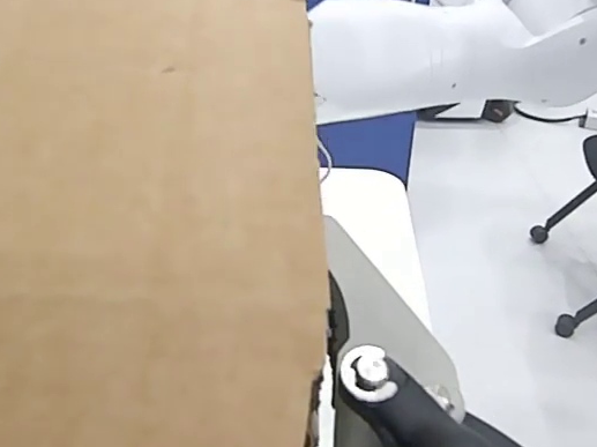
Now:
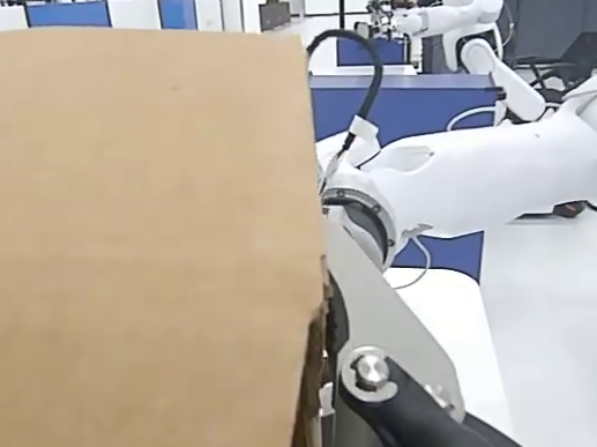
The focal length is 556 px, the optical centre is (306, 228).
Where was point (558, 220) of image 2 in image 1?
[486, 125]
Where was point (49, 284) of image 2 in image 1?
moved
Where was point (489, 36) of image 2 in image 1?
out of view
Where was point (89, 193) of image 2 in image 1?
moved
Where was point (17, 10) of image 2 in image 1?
out of view
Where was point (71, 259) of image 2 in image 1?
moved
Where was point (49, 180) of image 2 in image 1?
moved
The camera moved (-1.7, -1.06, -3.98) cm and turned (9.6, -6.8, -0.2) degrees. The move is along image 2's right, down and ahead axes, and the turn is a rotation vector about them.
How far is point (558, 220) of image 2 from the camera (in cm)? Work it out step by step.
Same point in image 1: (486, 125)
Lens distortion: small
Without the rotation = (486, 125) rotated by (-9.6, 6.8, 0.2) degrees = (559, 218)
Parallax in y = 218 - 220 = -2 px, too small to triangulate
Estimated depth ≈ 261.1 cm
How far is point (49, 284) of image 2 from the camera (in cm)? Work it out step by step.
Same point in image 1: it moved, so can't triangulate
Estimated depth ≈ 6.9 cm
